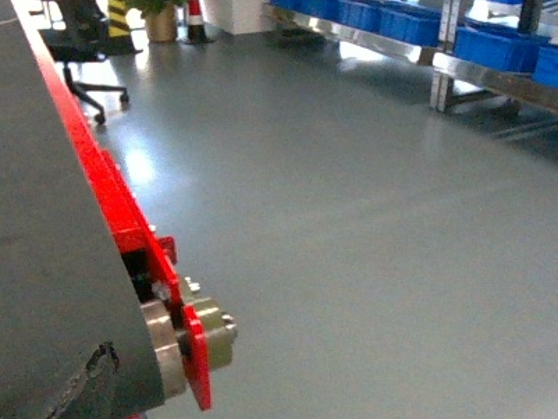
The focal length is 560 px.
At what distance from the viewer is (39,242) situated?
543mm

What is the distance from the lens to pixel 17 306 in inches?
17.98

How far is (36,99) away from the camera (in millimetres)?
942

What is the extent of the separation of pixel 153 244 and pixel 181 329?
0.351 feet

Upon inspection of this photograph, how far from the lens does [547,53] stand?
249.0cm

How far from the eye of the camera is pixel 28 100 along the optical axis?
942 millimetres

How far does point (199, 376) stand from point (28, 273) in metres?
0.184

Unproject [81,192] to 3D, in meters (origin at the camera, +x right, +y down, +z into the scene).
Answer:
(-0.225, -0.018, 0.640)

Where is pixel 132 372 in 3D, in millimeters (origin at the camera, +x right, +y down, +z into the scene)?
(-113, 127, 429)

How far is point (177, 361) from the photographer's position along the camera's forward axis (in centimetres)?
44.5

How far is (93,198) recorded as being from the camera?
629 mm

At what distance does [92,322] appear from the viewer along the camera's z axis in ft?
1.457

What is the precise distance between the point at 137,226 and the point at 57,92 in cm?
51.5

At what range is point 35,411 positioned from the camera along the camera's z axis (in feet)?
0.264

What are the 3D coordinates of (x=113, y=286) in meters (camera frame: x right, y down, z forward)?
(-0.143, 0.067, 0.484)
